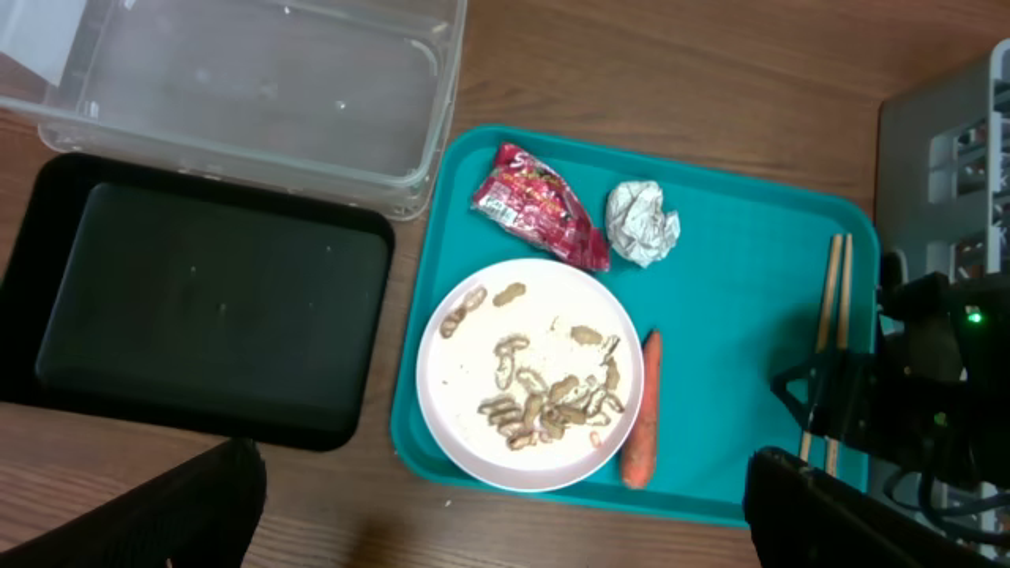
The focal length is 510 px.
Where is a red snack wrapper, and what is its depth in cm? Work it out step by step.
Position in the image: (524, 196)
Opposite edges: (491, 174), (608, 252)
Size in pixels = sqrt((608 - 491)^2 + (252 - 174)^2) = 141 px
Actual size ≈ 11.7 cm
Distance from the camera = focal length * actual size / size in pixels = 510 * 11.7 / 141 = 42.3 cm
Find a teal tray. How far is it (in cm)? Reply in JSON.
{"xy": [728, 297], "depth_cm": 46.4}
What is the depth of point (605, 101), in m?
0.480
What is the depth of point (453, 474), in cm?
40.8
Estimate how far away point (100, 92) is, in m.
0.424
